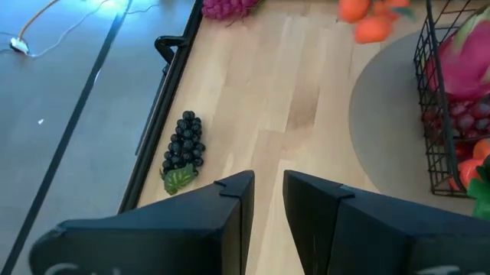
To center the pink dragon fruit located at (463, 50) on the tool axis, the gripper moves 28.7 cm right and 5.7 cm up.
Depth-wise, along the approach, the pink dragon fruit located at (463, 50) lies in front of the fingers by 26.4 cm.
